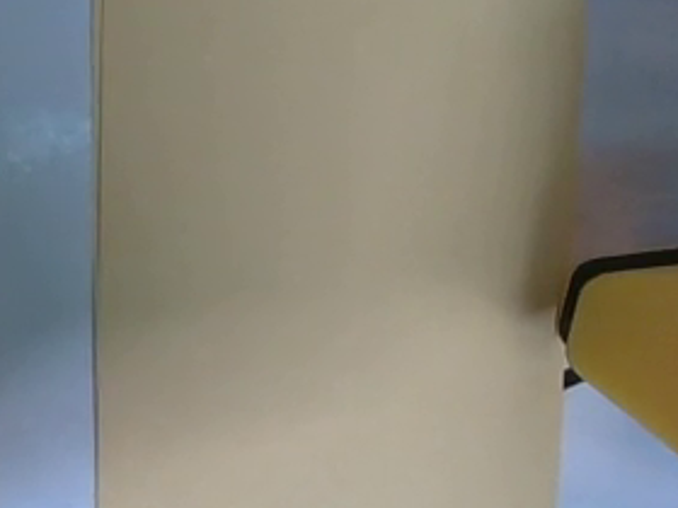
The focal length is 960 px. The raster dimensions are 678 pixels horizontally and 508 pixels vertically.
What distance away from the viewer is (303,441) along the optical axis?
0.140m

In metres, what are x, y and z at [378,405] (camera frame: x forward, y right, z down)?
(0.151, 0.006, 0.023)

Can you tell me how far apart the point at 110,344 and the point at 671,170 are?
0.132 metres

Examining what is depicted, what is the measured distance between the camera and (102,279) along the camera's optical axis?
0.114 meters

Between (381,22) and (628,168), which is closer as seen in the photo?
(381,22)

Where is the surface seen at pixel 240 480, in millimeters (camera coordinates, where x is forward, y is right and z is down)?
(133, -14, 31)

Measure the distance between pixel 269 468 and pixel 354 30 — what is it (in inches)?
2.50

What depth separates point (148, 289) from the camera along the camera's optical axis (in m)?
0.119

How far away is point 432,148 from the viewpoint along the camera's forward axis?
0.152 metres

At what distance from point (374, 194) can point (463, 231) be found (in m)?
0.022

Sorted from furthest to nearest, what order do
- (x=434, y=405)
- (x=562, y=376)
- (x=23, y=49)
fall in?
1. (x=562, y=376)
2. (x=434, y=405)
3. (x=23, y=49)

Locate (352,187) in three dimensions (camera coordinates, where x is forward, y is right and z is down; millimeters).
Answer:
(141, 2, -10)

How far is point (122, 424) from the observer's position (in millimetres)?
118

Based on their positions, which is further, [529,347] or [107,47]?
[529,347]

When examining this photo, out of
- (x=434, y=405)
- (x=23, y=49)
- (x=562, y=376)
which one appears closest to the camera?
(x=23, y=49)

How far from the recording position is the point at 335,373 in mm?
143

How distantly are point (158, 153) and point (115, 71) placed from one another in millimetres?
12

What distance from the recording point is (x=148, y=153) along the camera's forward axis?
116mm

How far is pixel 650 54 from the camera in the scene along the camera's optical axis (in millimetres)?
192

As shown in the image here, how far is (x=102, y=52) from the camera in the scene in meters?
0.110

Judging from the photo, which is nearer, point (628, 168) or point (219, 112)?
point (219, 112)
